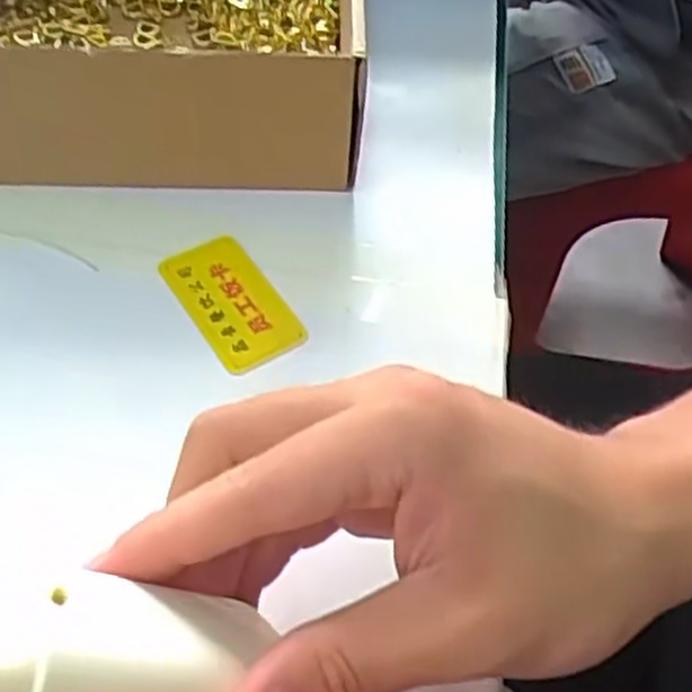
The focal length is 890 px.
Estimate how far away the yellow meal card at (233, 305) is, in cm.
35.9
